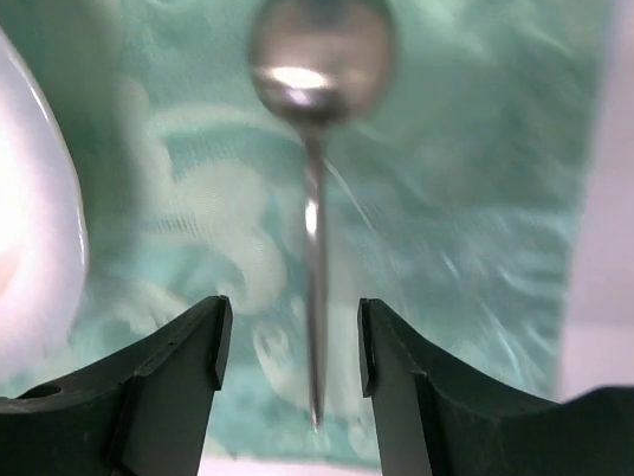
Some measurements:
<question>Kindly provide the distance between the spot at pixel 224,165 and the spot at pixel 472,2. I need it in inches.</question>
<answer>3.9 inches</answer>
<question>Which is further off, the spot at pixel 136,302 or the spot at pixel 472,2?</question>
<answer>the spot at pixel 136,302</answer>
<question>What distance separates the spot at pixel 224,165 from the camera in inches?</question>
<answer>7.0 inches</answer>
